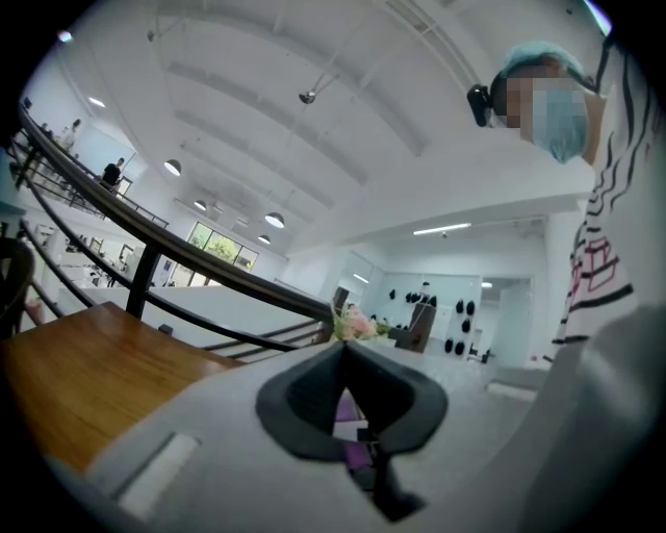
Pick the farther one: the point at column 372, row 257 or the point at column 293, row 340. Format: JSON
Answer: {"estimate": "point at column 372, row 257"}
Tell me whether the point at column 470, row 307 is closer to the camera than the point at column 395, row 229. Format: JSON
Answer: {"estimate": false}
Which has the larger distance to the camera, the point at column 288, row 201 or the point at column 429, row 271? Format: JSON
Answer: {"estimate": "point at column 288, row 201"}
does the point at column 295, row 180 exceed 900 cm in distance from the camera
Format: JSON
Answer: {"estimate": false}
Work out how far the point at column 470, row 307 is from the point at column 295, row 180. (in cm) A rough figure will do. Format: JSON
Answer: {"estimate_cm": 574}
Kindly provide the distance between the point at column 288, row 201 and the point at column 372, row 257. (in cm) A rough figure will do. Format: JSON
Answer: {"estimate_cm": 345}
